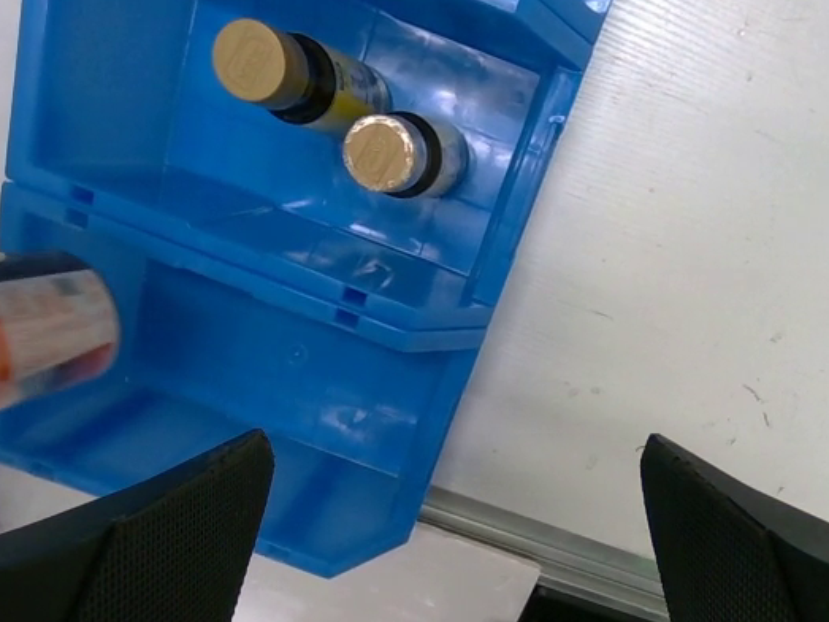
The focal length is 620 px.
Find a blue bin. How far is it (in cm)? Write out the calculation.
Position in the image: (306, 307)
Edges: (0, 232), (503, 286)
Size in pixels = √((503 - 0)² + (286 - 232)²) = 506 px
Real size ≈ 24.6 cm
Distance from the camera = focal length · real size / size in pixels = 620 · 24.6 / 506 = 30.1 cm
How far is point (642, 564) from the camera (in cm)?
45.5
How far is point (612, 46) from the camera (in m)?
0.350
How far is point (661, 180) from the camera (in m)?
0.371
